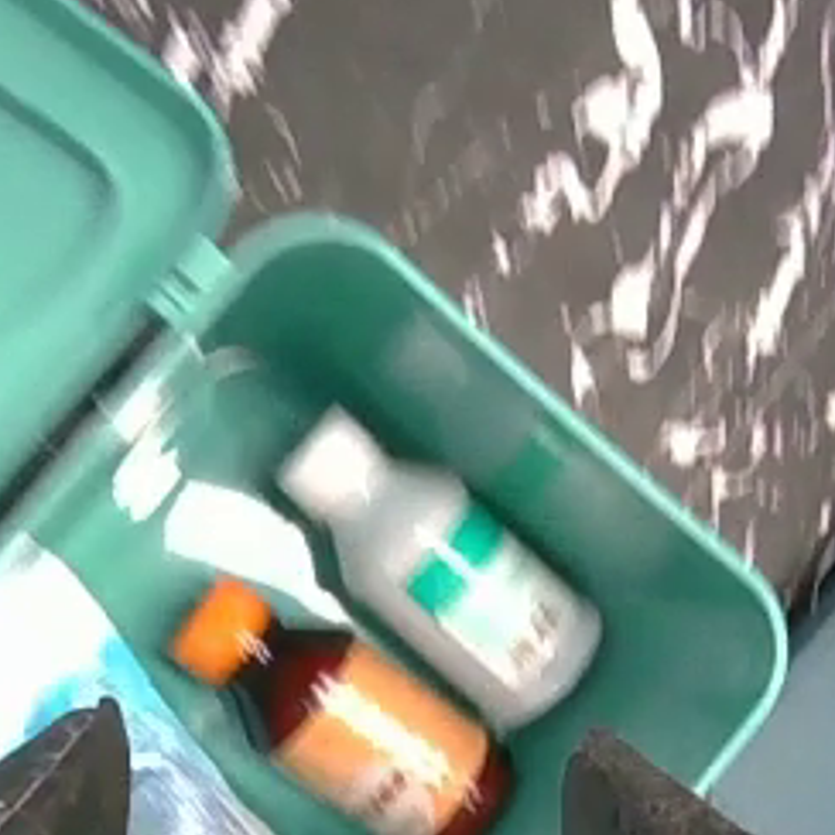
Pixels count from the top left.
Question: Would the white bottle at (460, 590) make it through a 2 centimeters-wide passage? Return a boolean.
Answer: false

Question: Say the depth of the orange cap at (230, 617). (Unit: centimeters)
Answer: I'd estimate 37 centimeters.

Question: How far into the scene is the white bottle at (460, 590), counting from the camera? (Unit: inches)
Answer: Approximately 15 inches.

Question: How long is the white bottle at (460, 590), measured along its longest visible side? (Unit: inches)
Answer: It's about 4 inches long.

